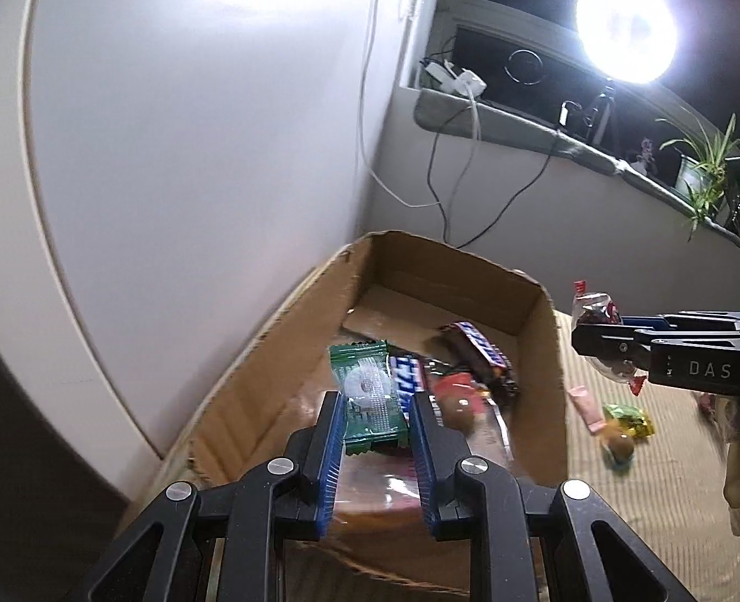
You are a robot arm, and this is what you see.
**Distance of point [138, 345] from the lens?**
15.0 centimetres

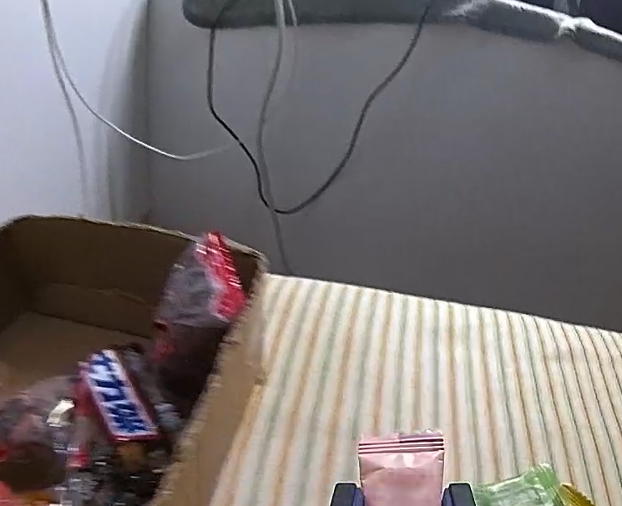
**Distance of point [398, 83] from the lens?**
56.5 centimetres

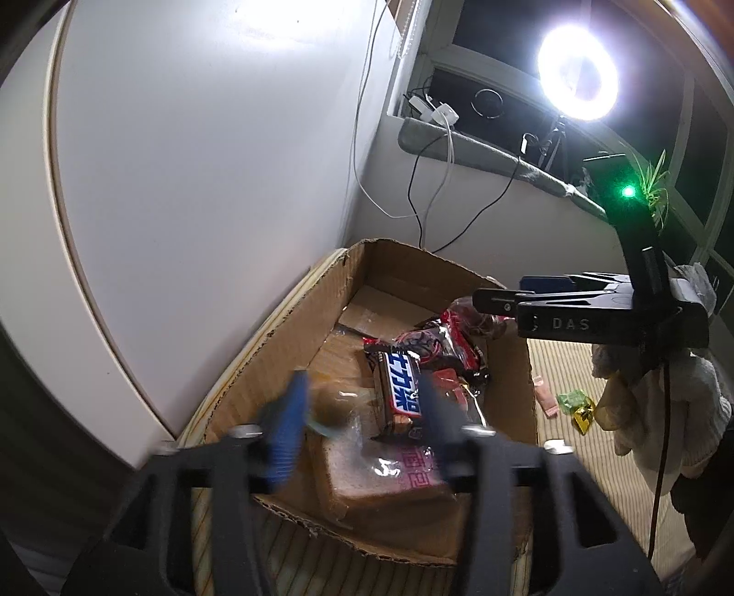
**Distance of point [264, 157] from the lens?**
18.7 centimetres

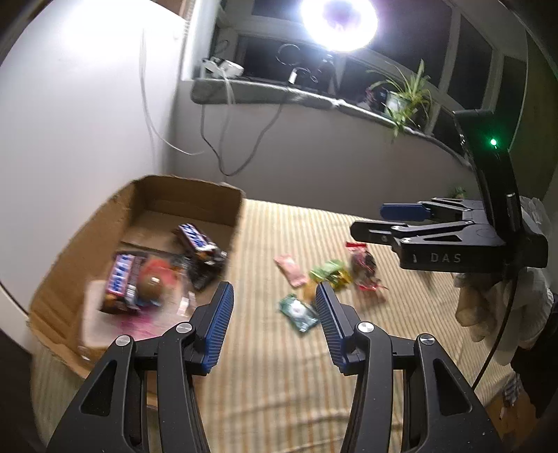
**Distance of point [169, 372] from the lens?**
5.1 centimetres

